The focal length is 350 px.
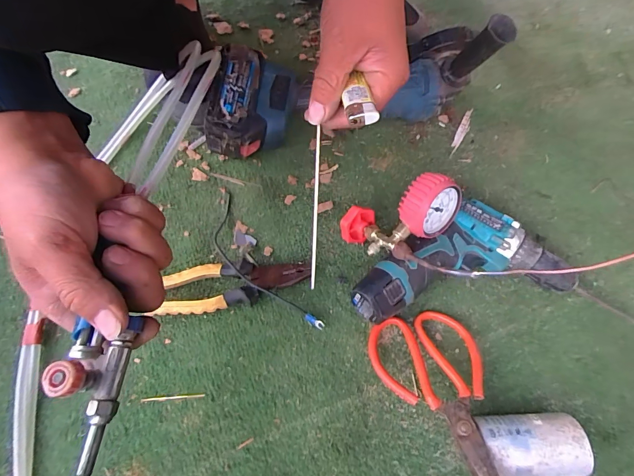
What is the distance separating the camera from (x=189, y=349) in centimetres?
35.8

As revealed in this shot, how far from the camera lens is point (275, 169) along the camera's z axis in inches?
18.06

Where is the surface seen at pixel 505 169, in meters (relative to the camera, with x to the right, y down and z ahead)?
(0.262, -0.096, 0.494)

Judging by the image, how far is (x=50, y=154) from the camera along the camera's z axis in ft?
0.74

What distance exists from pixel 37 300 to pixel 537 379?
439 millimetres

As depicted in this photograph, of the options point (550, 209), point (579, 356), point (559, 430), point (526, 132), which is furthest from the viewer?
point (526, 132)

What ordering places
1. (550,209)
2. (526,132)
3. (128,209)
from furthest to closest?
(526,132), (550,209), (128,209)

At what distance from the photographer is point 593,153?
48.8 cm

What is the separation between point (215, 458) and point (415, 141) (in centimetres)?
45.0

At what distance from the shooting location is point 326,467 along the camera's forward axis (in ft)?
1.05

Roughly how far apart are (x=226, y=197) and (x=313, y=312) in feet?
0.58

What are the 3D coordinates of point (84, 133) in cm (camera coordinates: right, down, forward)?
(-18.8, -8.5, 28.8)

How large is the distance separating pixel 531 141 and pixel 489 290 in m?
0.26

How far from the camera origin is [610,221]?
442 millimetres

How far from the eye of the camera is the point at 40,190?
0.20 meters

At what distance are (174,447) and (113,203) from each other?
223mm

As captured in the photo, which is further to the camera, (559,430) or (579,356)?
(579,356)

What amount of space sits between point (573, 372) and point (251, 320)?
1.105ft

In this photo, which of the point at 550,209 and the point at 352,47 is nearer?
the point at 352,47

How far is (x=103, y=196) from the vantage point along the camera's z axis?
0.792 feet

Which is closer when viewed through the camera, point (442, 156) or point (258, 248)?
point (258, 248)

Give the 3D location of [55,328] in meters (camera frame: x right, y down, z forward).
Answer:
(-0.282, 0.098, 0.382)

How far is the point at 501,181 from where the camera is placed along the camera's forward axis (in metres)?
0.49
